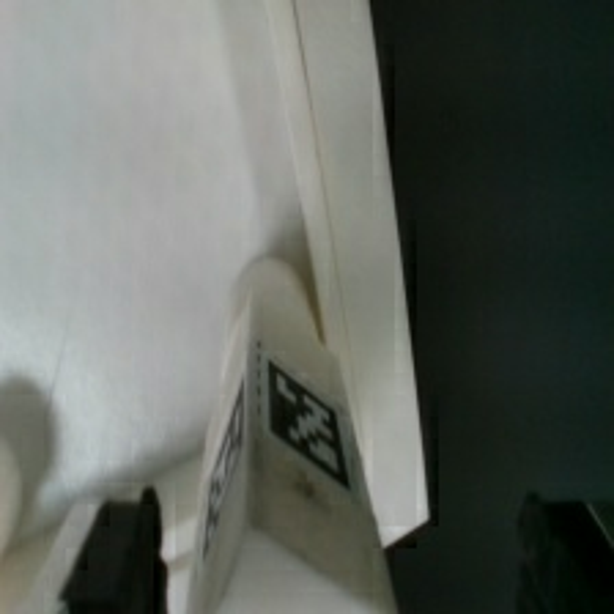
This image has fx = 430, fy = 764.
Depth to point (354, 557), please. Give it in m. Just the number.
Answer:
0.081
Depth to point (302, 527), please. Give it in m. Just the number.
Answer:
0.078
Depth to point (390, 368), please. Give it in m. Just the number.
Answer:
0.147
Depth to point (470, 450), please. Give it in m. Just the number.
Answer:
0.189
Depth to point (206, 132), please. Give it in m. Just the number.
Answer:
0.149
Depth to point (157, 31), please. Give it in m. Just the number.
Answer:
0.142
